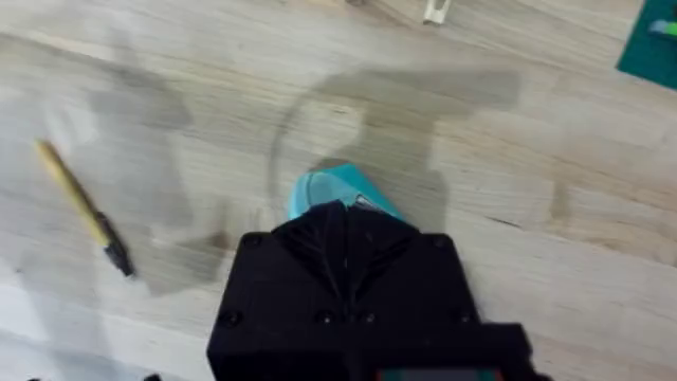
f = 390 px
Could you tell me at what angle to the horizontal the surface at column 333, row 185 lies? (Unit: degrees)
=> Approx. 57°
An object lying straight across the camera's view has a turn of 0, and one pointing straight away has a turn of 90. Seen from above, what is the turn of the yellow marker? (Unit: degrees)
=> Approx. 57°
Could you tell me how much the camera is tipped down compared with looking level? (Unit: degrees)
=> Approx. 81°
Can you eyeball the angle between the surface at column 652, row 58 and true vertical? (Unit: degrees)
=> Approx. 88°
